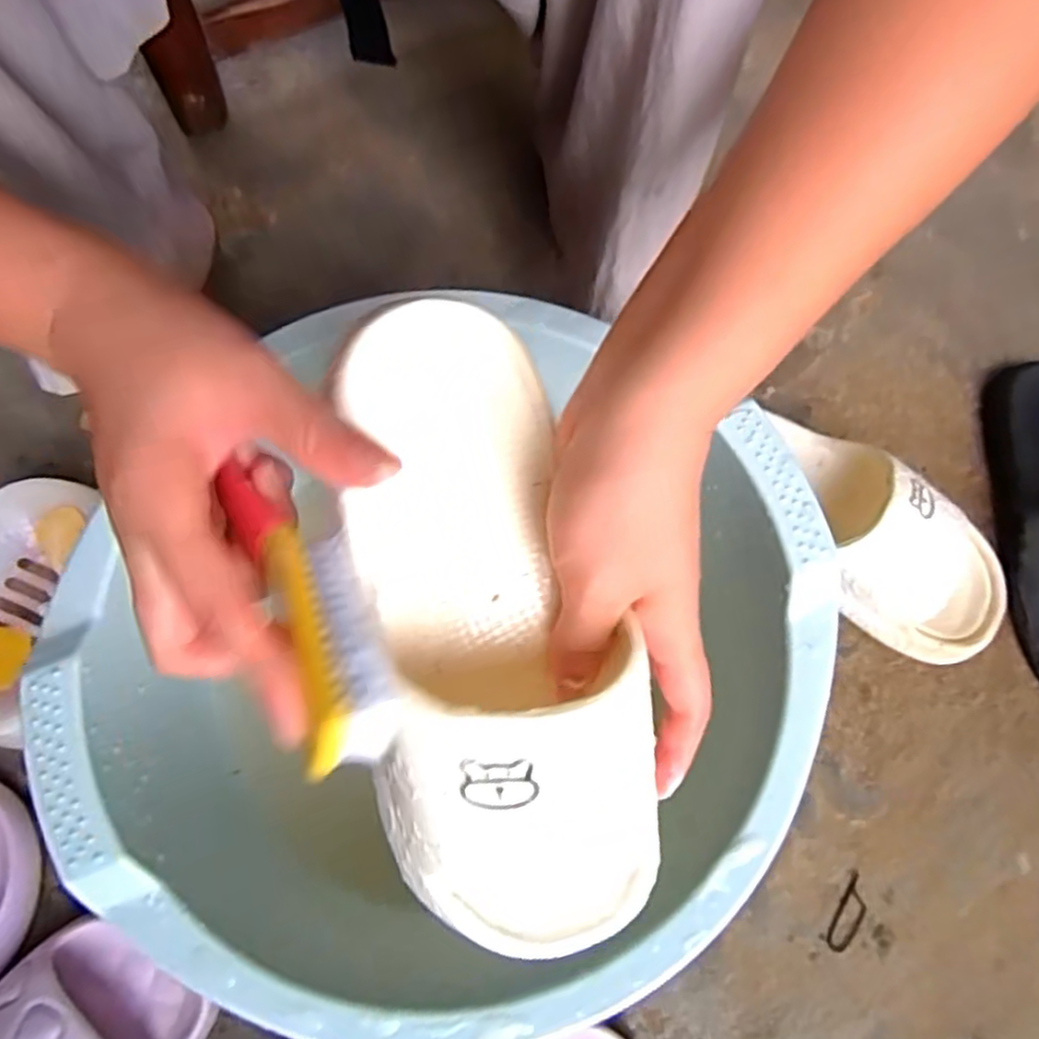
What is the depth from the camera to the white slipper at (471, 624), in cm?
26.1
